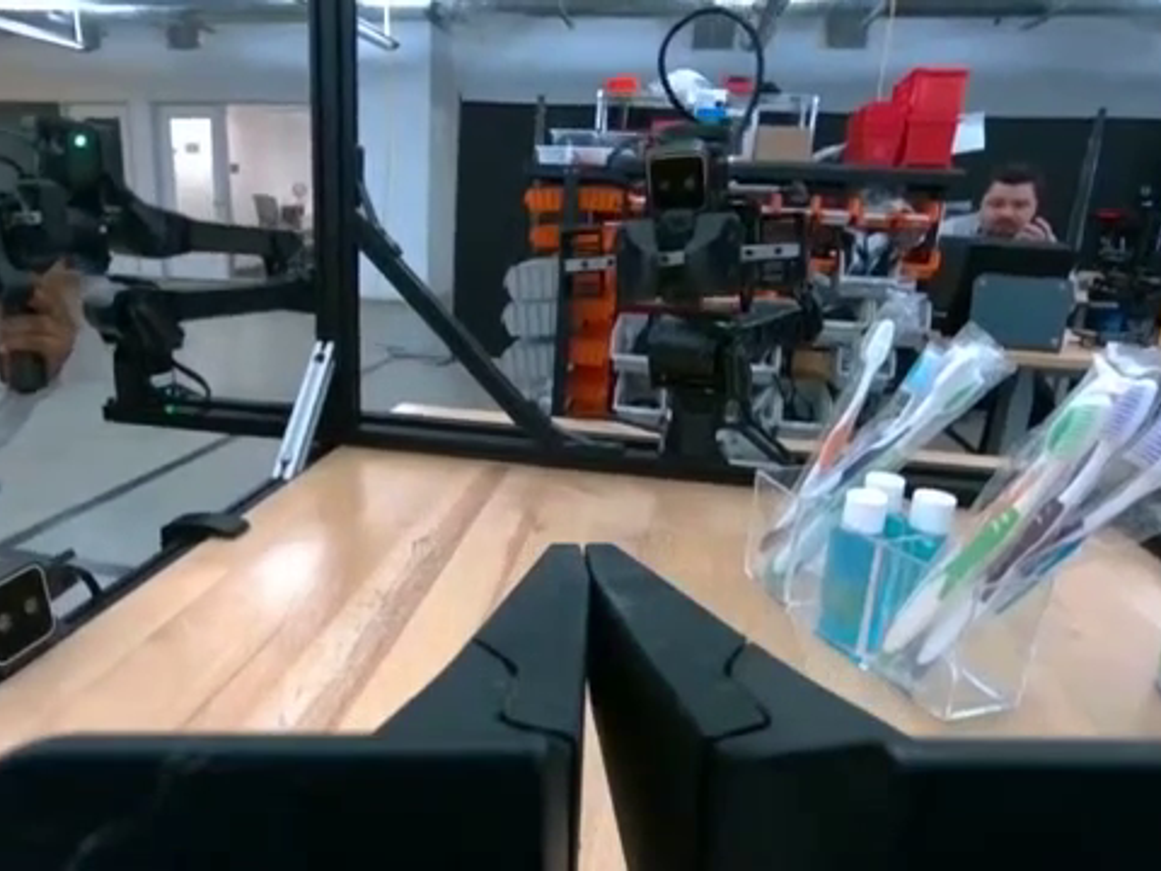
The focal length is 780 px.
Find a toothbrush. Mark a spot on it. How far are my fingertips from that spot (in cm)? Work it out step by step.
Where the fingertips would meet: at (580, 572), depth ≈ 10.9 cm
Toothbrush: at (1072, 431), depth ≈ 35.6 cm
Ahead = object depth − fingertip depth = 35.6 − 10.9 = 24.7 cm
Right of the fingertips ≈ 25.1 cm
Down from the fingertips ≈ -2.2 cm
Total distance = √(ahead² + right² + down²) = √(24.7² + 25.1² + (-2.2)²) = 35.3 cm
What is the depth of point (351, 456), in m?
0.790
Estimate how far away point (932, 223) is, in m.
2.076
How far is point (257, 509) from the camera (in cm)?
64.0
